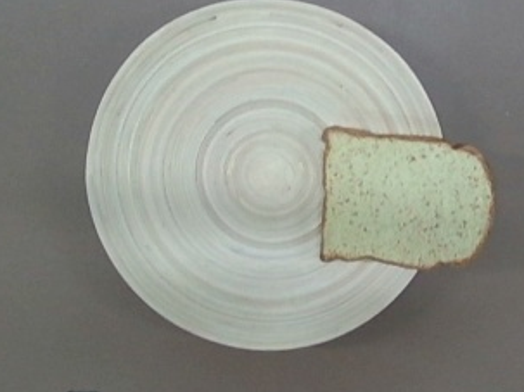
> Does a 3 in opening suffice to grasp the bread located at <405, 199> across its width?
No
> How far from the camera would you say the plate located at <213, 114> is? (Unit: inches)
22 in
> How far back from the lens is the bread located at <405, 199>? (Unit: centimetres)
55 cm
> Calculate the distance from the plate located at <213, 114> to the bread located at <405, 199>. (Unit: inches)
7 in
